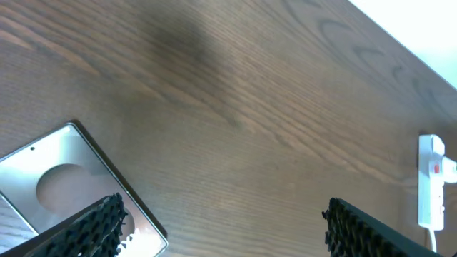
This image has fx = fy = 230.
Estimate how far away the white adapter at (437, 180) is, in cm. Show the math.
Actual span: about 20.9 cm
Edges: (437, 135), (437, 230)
Span in the image = 230 - 135 = 95 px
Depth = focal length * actual span / span in the image = 230 * 20.9 / 95 = 50.6 cm
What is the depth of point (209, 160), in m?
0.29
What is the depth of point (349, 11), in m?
0.49
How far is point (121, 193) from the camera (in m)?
0.24
